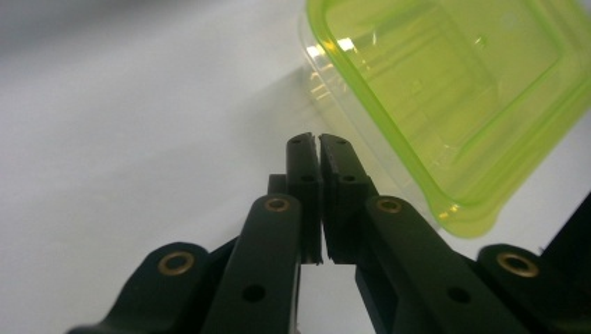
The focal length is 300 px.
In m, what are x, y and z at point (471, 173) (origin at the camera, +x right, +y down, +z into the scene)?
(0.101, 0.003, 0.172)

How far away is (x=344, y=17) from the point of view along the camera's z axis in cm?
17.0

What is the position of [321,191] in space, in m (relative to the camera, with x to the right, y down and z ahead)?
(0.007, 0.007, 0.084)

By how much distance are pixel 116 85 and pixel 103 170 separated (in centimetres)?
3.7

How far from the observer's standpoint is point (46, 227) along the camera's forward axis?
0.109 meters

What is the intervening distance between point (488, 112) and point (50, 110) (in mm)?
224

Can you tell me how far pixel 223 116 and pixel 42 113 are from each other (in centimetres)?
6.9

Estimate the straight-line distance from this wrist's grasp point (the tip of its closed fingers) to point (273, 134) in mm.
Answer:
41

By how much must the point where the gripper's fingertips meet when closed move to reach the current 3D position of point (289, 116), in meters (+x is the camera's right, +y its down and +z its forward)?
(-0.008, -0.020, 0.041)

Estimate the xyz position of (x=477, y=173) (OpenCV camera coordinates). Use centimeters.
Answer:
(10.5, 0.3, 17.4)

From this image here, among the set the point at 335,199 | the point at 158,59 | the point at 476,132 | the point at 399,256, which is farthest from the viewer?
the point at 476,132

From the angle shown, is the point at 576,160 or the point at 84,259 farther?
the point at 576,160

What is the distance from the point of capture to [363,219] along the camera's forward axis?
2.98 inches

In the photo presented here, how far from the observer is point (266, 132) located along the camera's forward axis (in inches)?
5.65

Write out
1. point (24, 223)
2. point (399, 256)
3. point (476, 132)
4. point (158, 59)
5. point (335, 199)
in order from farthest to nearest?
point (476, 132) > point (158, 59) > point (24, 223) > point (335, 199) > point (399, 256)

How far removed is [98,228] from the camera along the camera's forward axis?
0.114 m

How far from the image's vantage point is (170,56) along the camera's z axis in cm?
13.7

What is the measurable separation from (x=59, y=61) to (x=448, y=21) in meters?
0.211

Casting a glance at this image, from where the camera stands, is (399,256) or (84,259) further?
(84,259)

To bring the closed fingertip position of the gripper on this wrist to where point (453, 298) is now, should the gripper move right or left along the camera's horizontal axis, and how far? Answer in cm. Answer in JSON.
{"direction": "right", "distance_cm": 2.2}

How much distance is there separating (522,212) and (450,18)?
0.423 feet

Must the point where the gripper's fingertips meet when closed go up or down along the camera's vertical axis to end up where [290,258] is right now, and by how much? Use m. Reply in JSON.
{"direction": "down", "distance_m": 0.022}

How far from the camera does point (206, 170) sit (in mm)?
131

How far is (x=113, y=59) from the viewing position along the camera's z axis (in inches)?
5.07

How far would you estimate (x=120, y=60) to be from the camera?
0.425 feet

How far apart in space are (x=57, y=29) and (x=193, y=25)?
54mm
